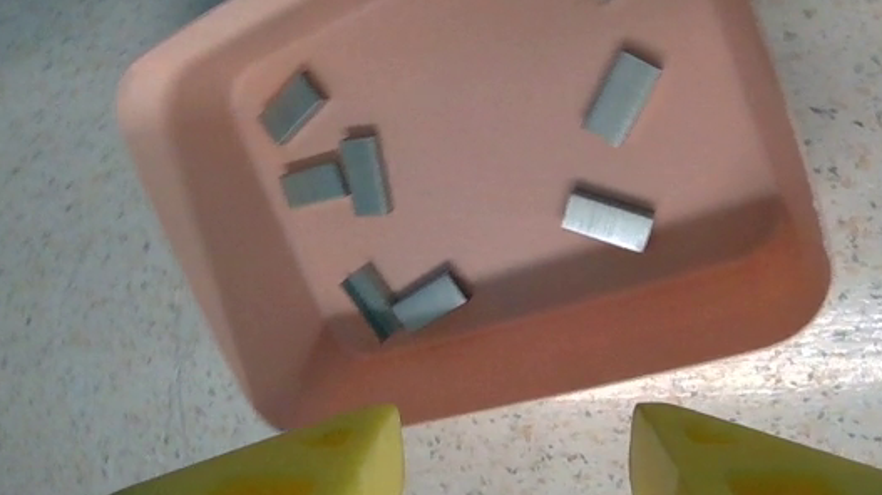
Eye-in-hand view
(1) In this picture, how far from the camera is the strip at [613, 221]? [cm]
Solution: The camera sees the strip at [613, 221] at a depth of 19.9 centimetres.
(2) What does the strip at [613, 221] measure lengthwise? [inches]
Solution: At its longest, the strip at [613, 221] measures roughly 1.0 inches.
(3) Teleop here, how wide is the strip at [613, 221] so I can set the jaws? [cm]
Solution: The strip at [613, 221] measures 1.3 centimetres across.
